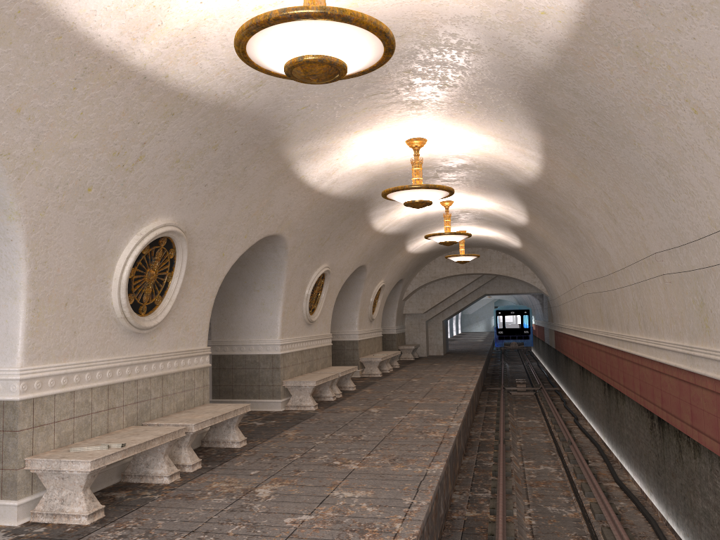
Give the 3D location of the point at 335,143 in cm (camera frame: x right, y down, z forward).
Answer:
(-32, -163, 803)

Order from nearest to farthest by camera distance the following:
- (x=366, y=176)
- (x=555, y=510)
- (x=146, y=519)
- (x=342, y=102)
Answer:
(x=146, y=519) → (x=342, y=102) → (x=555, y=510) → (x=366, y=176)

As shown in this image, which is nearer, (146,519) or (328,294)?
(146,519)

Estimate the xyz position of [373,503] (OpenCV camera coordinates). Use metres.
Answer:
(0.12, 1.97, 5.26)

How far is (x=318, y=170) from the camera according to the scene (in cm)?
867

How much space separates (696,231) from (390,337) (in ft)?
57.9

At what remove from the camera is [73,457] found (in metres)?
5.00

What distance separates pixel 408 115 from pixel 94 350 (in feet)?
14.5

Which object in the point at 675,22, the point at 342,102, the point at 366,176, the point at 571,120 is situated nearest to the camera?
the point at 675,22

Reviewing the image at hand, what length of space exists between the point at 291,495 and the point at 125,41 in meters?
3.95

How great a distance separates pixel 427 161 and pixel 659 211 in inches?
179

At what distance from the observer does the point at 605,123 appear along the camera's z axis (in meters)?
5.45

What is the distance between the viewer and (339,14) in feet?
11.3

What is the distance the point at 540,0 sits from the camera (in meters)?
4.19

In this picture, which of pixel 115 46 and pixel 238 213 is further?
pixel 238 213

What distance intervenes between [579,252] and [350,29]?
8671 mm

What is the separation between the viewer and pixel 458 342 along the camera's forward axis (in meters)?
37.3

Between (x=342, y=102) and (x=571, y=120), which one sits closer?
(x=571, y=120)

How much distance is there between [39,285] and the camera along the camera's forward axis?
5132 mm

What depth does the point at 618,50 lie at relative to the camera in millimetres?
4183

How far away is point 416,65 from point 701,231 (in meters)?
2.95

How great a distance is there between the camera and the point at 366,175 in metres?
9.89

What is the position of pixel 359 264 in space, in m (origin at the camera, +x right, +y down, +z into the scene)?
(-0.01, -0.14, 14.80)
